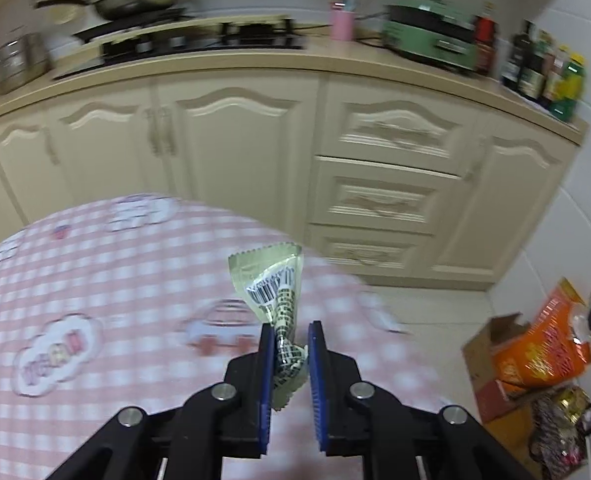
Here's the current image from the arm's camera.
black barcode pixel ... (274, 290)
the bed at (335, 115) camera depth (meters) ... bed not visible
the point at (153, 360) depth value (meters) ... 0.180
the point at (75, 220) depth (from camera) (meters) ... 0.276
